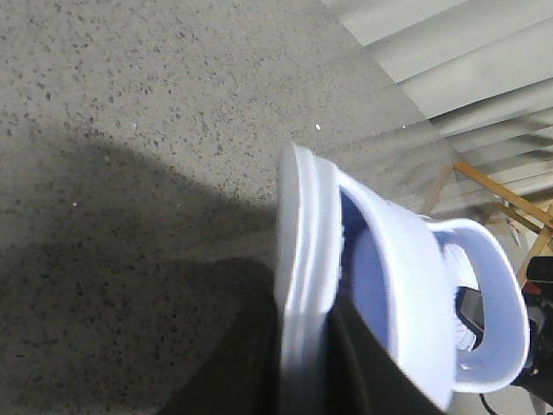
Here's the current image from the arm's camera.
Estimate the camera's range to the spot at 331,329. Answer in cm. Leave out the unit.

9.8

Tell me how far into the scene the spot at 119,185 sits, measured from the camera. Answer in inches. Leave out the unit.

8.8

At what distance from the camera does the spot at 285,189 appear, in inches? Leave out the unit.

5.6

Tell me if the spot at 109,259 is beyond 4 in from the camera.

yep

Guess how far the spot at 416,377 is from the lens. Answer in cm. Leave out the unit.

14.6

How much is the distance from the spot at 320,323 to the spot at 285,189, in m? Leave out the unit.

0.042

